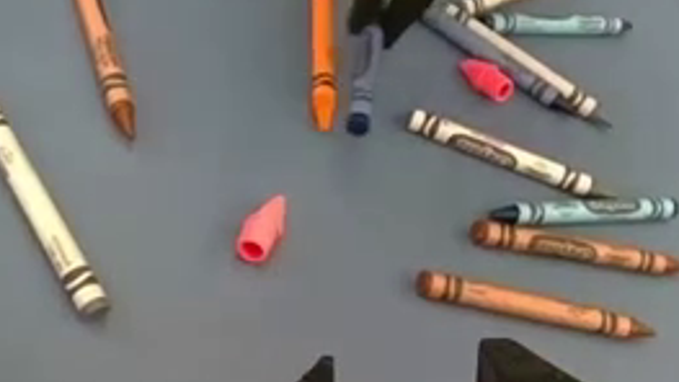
Hey, which is nearer the camera, point (419, 220) or point (107, 313)? point (107, 313)
Hey, which is nearer the camera, point (205, 336) or point (21, 9)? point (205, 336)
Hey, which is nearer the camera, point (582, 202) or point (91, 194)? point (91, 194)
How much distance lies between point (21, 9) and point (419, 220), point to point in inches? Number only. 6.2
point (383, 336) further than 15 inches from cam
(yes/no) No
how far away is point (107, 313) from point (582, 202)
Answer in inches. Number only. 7.5
Point (91, 194) to point (205, 336), how far in inches? Number only. 2.3
